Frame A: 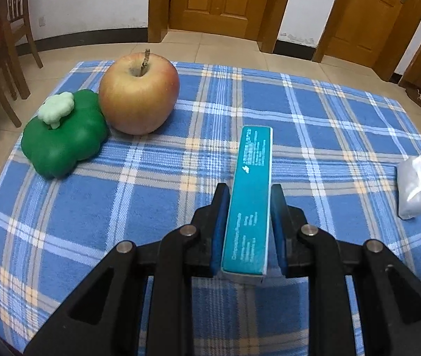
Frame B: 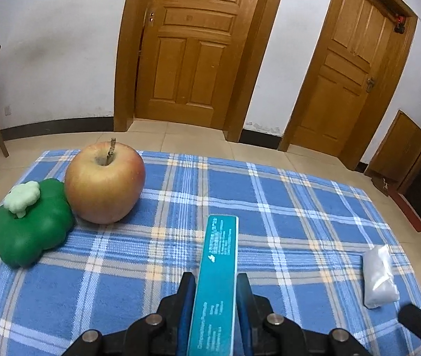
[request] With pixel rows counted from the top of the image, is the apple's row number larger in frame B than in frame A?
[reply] yes
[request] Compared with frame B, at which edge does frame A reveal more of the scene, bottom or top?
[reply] bottom
